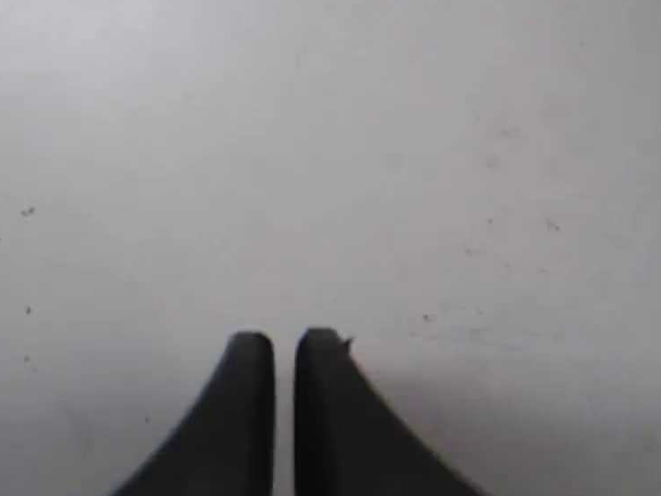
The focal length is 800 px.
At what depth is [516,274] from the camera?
0.635 feet

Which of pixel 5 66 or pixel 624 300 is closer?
pixel 5 66

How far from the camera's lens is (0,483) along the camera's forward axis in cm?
17.7

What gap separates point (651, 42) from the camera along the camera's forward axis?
0.191 m

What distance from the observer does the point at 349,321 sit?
0.615 ft

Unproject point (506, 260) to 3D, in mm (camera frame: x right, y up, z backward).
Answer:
(41, -3, -193)

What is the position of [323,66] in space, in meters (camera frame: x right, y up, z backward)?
(-0.002, 0.041, -0.177)

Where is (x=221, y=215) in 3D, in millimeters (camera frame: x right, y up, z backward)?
(-24, 7, -178)

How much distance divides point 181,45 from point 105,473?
0.318 ft

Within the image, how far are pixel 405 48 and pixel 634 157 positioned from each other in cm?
6.1

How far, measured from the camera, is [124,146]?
172 millimetres

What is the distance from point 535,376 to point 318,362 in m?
0.106

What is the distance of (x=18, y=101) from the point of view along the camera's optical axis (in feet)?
0.544

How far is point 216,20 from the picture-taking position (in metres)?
0.171

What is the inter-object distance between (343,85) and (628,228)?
0.077 metres

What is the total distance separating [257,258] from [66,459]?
6.2cm

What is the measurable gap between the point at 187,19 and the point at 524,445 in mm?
127

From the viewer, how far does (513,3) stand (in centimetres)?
18.3

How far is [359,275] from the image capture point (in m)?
0.186
